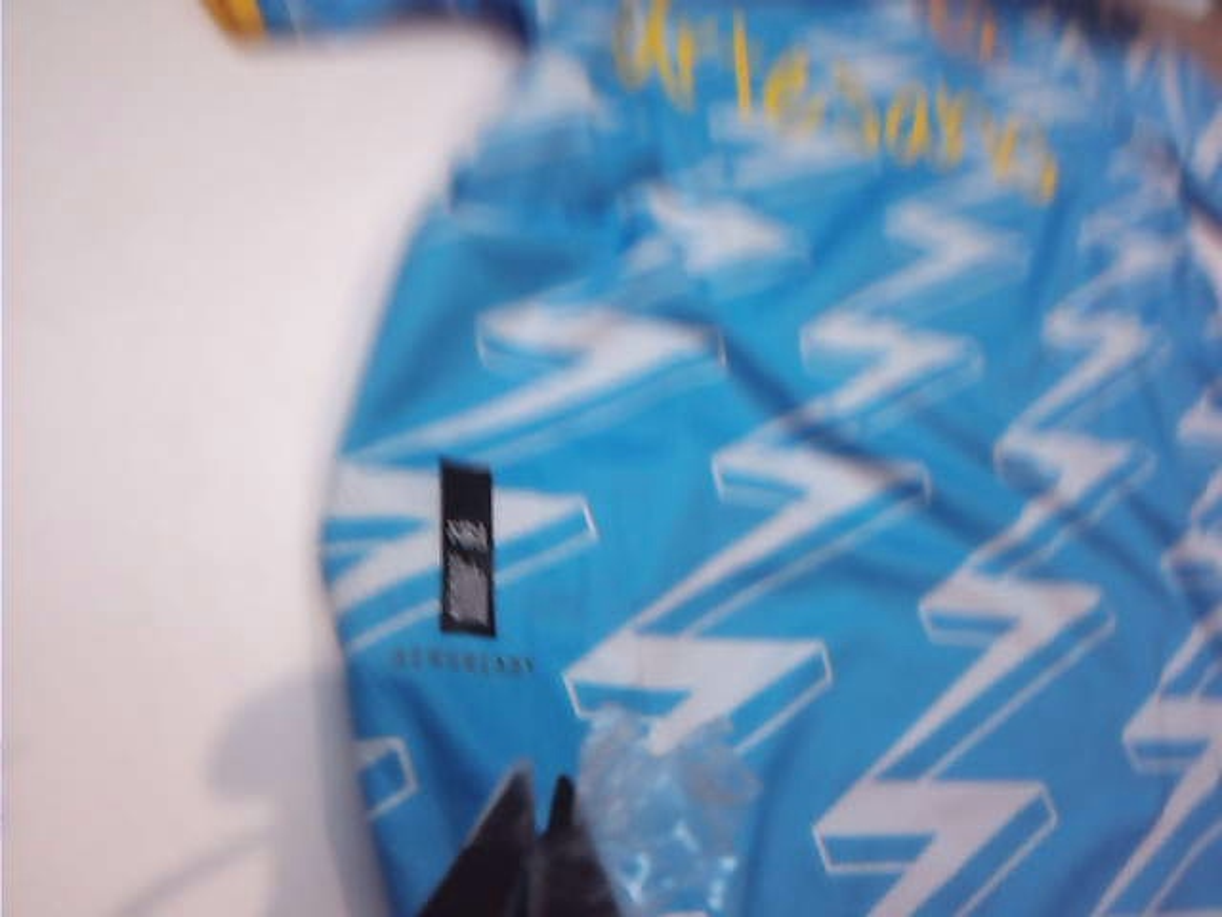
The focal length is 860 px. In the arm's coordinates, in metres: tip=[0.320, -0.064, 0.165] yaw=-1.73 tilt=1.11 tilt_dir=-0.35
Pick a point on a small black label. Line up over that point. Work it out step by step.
Small black label: pixel (468, 545)
Spot straight below the gripper: (369, 914)
Gap right in the image ≈ 0.010 m
Gap up in the image ≈ 0.092 m
Image right, in the arm's axes = (cos(yaw), sin(yaw)) = (cos(-1.73), sin(-1.73)) = (-0.159, -0.987)
Image up, in the arm's axes = (-sin(yaw), cos(yaw)) = (0.987, -0.159)
Move = gap right × image right + gap up × image up = 0.010 × (-0.159, -0.987) + 0.092 × (0.987, -0.159) = (0.089, -0.024) m
Goal = tip + move = (0.320, -0.064) + (0.089, -0.024) = (0.409, -0.088) m
Distance to move = √(0.089² + (-0.024)²) = 0.092 m
Lined up already (within 0.02 m)? 0.092 ≥ 0.02, so no
